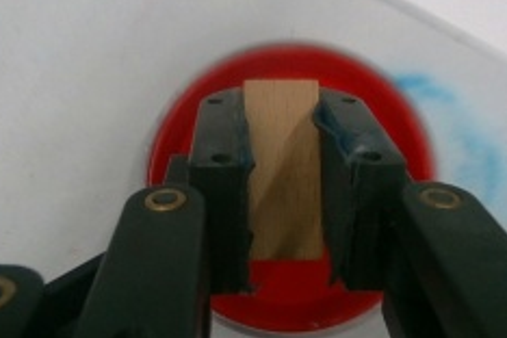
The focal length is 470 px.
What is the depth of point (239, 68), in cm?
12.9
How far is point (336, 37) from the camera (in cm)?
14.3
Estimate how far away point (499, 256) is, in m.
0.064
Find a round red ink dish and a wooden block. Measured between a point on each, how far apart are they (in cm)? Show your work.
Round red ink dish: at (295, 306), depth ≈ 12.0 cm
Wooden block: at (280, 100), depth ≈ 10.1 cm
Gap in the image plane ≈ 5.0 cm
Depth gap = 12.0 - 10.1 = 1.9 cm
Distance = √(gap in the image plane² + depth gap²) = √(5.0² + 1.9²) = 5.3 cm
